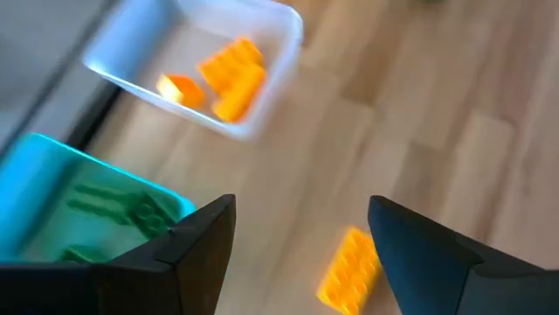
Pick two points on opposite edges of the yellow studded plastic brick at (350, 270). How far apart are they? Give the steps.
Physical size ≈ 3.7 cm
Edges: (331, 261), (374, 283)
Size in the image = √((374 − 331)² + (283 − 261)²) = 48 px
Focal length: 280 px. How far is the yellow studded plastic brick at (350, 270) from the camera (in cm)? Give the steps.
Distance = focal length × physical size / size in the image = 280 × 3.7 / 48 = 21.6 cm
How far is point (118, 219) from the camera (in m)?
0.289
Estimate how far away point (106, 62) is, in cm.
30.2
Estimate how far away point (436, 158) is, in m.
0.265
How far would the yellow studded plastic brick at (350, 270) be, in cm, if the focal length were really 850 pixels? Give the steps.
Distance = focal length × physical size / size in the image = 850 × 3.7 / 48 = 65.5 cm
